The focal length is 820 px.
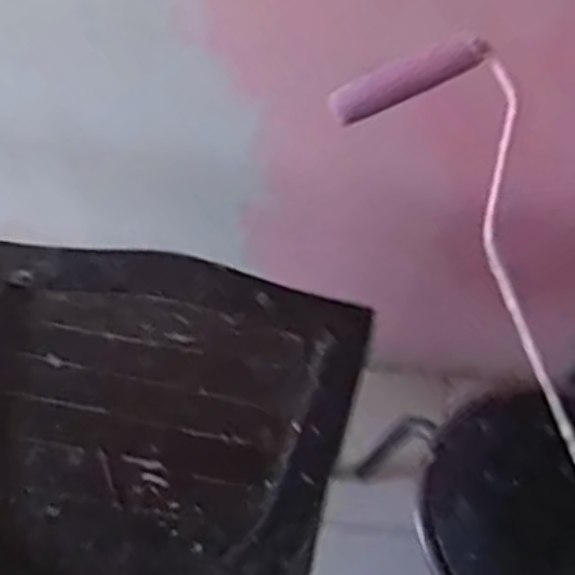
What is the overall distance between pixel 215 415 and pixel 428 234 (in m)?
0.416

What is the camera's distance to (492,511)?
3.505ft

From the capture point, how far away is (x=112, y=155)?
3.657 ft

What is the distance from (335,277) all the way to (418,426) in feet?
0.820

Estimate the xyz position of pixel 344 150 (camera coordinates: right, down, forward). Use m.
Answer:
(0.070, -0.169, 1.005)

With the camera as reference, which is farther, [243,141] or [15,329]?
[243,141]

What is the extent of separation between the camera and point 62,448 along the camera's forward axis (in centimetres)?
83.2

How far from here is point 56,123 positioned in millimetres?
1062

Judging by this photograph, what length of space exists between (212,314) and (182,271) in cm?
6.0

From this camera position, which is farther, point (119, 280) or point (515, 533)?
point (515, 533)

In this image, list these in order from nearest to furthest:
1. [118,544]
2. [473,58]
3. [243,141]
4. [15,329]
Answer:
[473,58], [118,544], [15,329], [243,141]

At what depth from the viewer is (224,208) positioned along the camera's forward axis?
119.3 centimetres

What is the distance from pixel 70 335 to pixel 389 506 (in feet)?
2.616

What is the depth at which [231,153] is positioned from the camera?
1.066 meters

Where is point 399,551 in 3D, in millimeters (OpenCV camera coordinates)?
(190, 447, 1475)

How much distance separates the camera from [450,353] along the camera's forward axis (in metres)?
1.322

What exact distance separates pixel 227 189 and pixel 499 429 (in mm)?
482

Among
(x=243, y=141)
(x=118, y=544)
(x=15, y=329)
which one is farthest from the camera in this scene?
(x=243, y=141)

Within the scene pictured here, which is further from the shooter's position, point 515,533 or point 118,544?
point 515,533

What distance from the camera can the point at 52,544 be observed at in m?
0.790

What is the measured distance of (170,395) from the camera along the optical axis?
858 millimetres

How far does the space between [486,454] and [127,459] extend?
19.46 inches

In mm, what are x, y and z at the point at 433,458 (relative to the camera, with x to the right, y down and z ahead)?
(186, 216, 1095)
